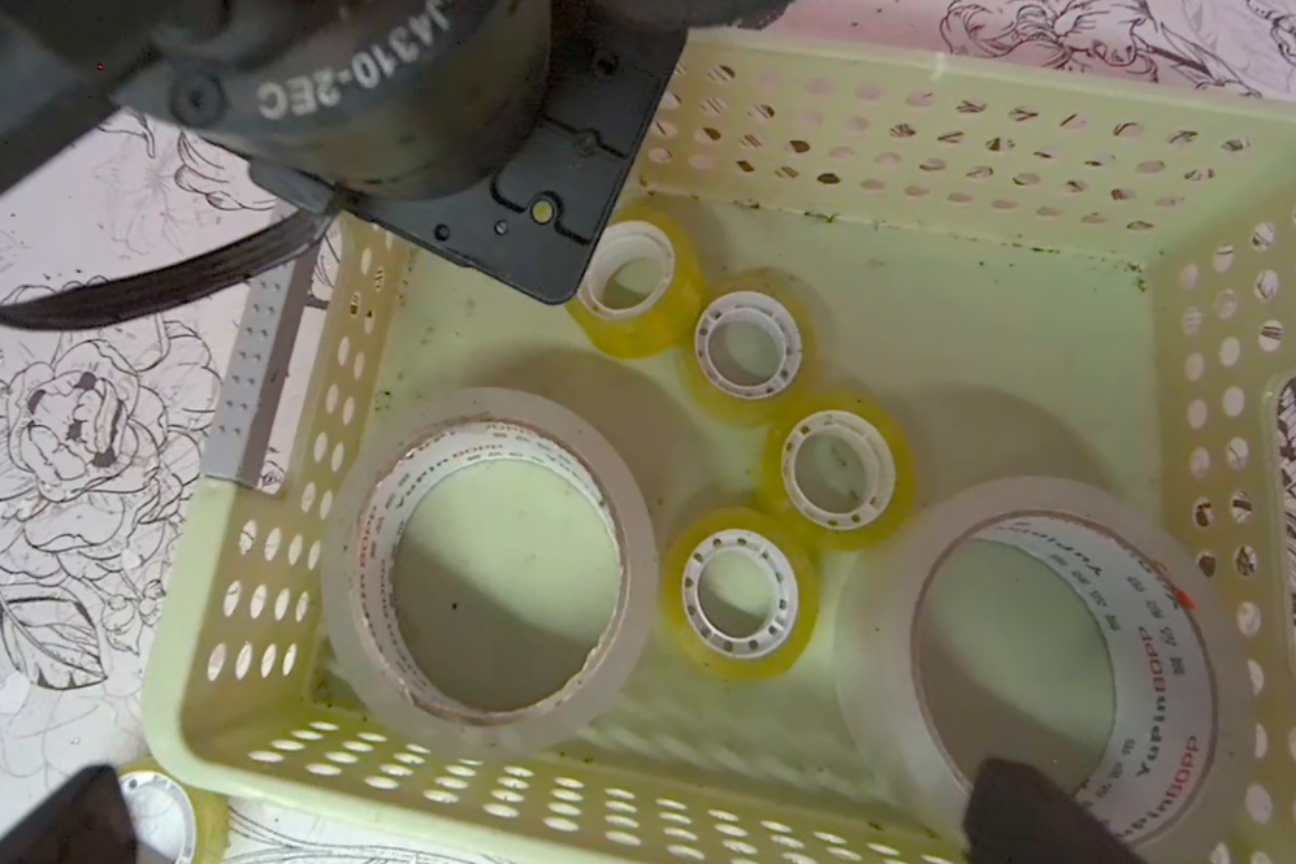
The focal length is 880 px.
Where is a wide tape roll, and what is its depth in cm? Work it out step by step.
Pixel: (467, 430)
Edges: (332, 561), (652, 585)
Size in pixels = sqrt((652 - 332)**2 + (585 - 561)**2) = 321 px
True size ~ 9.2 cm
Distance = focal length * true size / size in pixels = 880 * 9.2 / 321 = 25.2 cm
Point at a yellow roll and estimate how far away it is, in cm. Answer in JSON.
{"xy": [745, 534], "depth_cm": 28.0}
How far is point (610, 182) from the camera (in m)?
0.18
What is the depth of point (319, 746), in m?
0.24
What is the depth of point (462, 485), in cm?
30.4
